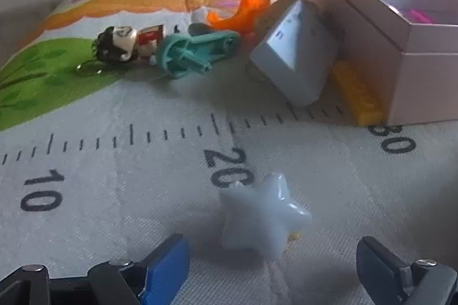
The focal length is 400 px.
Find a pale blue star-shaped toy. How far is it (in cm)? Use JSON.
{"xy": [262, 217], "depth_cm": 15.7}
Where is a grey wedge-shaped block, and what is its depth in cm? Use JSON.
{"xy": [291, 57], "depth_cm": 23.8}
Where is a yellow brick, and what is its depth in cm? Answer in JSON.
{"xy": [358, 92], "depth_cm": 24.9}
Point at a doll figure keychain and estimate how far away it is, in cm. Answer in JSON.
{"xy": [121, 44], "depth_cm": 27.3}
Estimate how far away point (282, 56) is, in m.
0.233
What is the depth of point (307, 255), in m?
0.169
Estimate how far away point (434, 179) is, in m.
0.208
